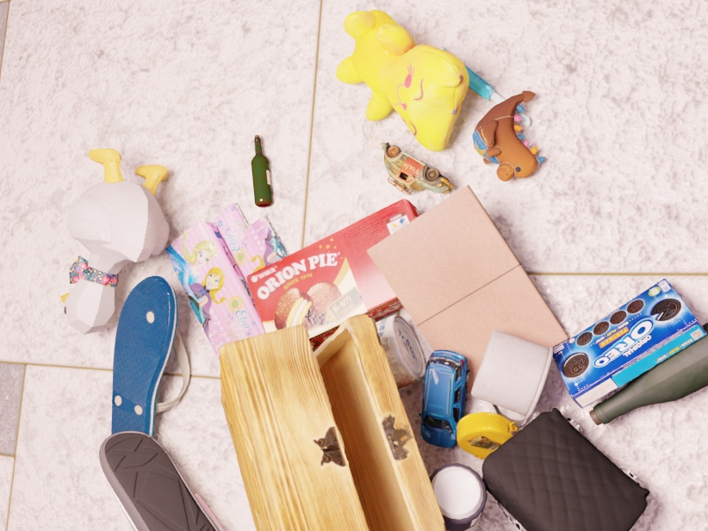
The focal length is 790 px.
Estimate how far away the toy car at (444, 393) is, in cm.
92.8
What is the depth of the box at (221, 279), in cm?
110.1
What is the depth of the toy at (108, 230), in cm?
114.0
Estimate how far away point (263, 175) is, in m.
1.104
